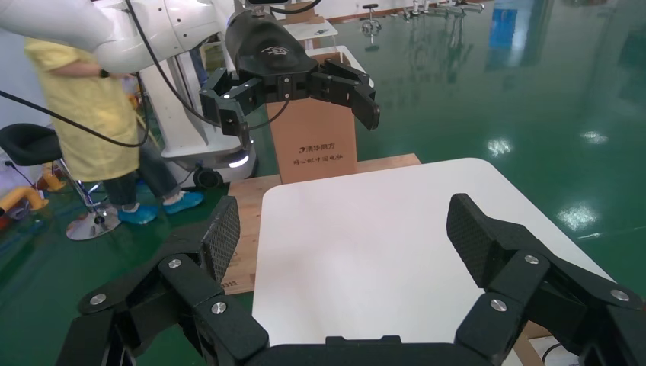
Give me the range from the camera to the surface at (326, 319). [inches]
That's 21.7 in.
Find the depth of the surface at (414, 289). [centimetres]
It's 58.5 cm away.
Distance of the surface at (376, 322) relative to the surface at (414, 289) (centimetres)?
That's roughly 9.5 cm.
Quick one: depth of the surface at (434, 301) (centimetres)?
Roughly 56.0 cm.
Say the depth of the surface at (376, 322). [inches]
Close to 21.2 in.
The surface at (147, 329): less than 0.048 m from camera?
no
